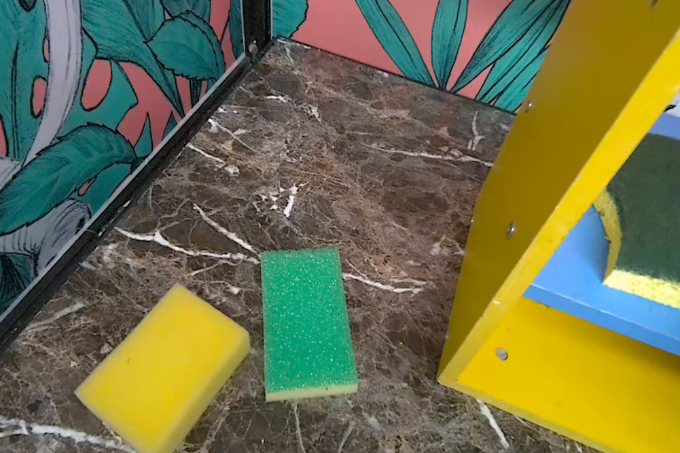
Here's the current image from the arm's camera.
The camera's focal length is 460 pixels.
**How much does the bright green sponge at (308, 322) measure along its longest side?**
11.6 centimetres

**Determine the physical width of the bright green sponge at (308, 322).**
6.8 centimetres

**What distance is the plain yellow sponge at (162, 375) from the camera at?**
31.5 centimetres

